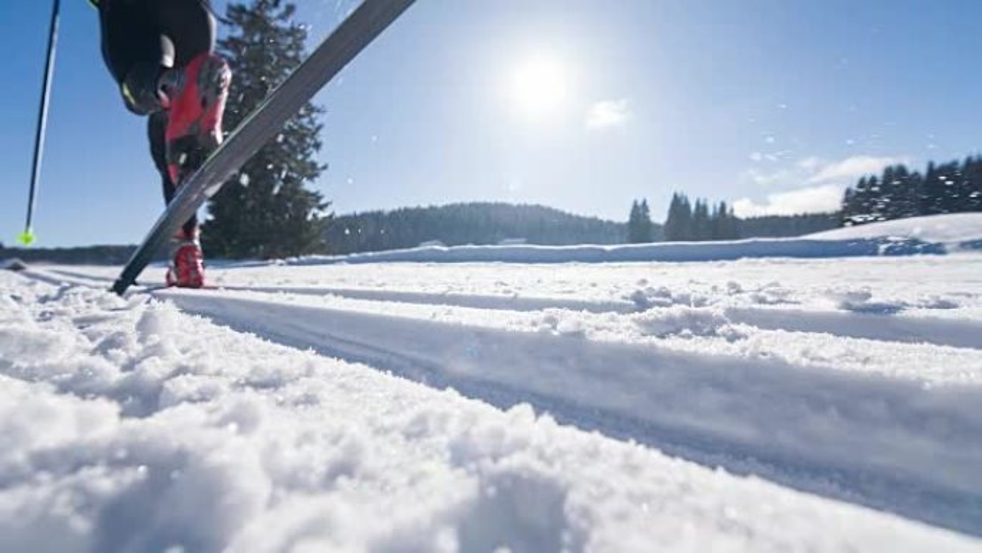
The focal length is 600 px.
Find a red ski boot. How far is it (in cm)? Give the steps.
Location: (194, 114)
Edges: (178, 186), (208, 53)
Size in pixels = √((208 - 178)² + (186 - 53)²) = 136 px
True size ≈ 28.0 cm
Depth = focal length × true size / size in pixels = 600 × 28.0 / 136 = 123.5 cm
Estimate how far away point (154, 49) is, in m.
1.161
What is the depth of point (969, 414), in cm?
56.1
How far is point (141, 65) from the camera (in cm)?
114.7
